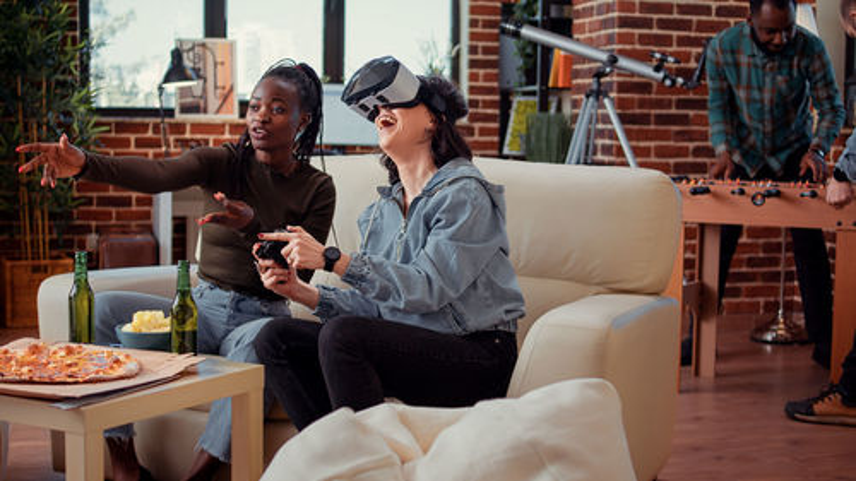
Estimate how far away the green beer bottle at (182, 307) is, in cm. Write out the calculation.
Opposite edges: (184, 260), (182, 354)
Physical size: about 19.6 cm
Size in the image = sqrt((184 - 182)^2 + (354 - 260)^2) = 94 px
Focal length: about 1120 px
Distance from the camera = focal length * physical size / size in the image = 1120 * 19.6 / 94 = 233.5 cm
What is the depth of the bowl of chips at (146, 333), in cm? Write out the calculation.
Opposite edges: (116, 330), (170, 330)
Physical size: about 11.1 cm
Size in the image = 170 - 116 = 54 px
Distance from the camera = focal length * physical size / size in the image = 1120 * 11.1 / 54 = 230.2 cm
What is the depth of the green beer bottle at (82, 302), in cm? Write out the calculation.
Opposite edges: (81, 250), (81, 343)
Physical size: about 20.0 cm
Size in the image = 343 - 250 = 93 px
Distance from the camera = focal length * physical size / size in the image = 1120 * 20.0 / 93 = 240.9 cm
